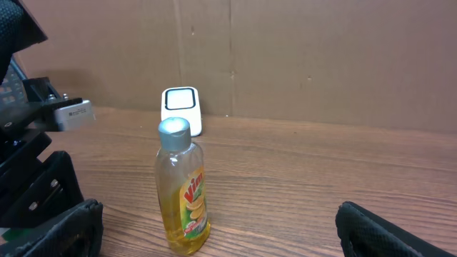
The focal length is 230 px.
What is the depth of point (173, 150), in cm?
23.0
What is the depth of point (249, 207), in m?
0.343
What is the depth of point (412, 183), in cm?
37.9
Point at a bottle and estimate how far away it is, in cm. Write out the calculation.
Position in the image: (180, 172)
Endpoints: (157, 188), (204, 183)
Apparent size = sqrt((204 - 157)^2 + (188 - 183)^2) = 47 px
True size: about 5.0 cm
Depth = focal length * true size / apparent size = 230 * 5.0 / 47 = 24.5 cm
